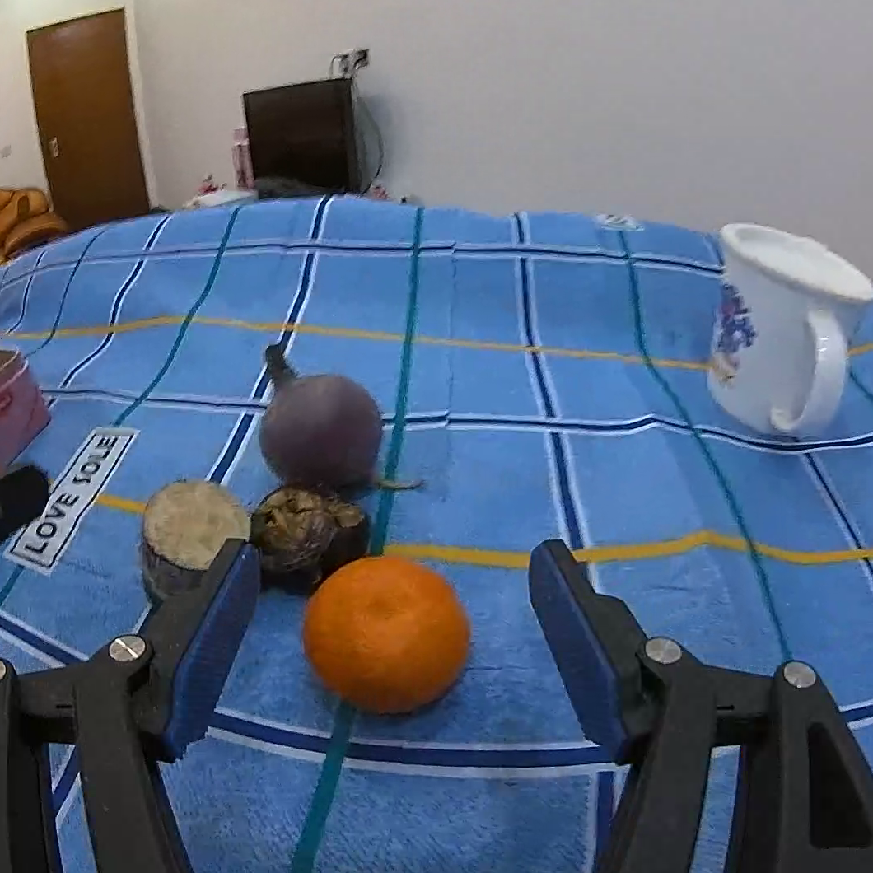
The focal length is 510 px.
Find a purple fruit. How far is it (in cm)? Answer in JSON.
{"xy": [319, 437], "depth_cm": 18.6}
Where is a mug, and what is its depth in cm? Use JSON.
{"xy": [795, 303], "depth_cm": 18.1}
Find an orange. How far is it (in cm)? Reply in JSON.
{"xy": [387, 631], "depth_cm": 12.5}
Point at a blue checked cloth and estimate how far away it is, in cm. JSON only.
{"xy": [492, 828], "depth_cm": 10.1}
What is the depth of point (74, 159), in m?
3.217
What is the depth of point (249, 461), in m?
0.230
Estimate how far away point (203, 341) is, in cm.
31.7
